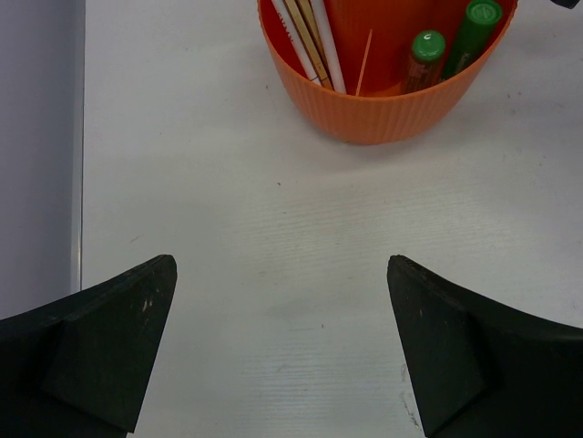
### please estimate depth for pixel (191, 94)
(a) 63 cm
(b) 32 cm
(b) 32 cm

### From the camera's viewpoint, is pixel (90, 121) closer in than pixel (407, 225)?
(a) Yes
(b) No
(b) No

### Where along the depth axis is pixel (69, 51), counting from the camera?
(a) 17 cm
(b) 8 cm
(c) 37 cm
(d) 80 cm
(c) 37 cm

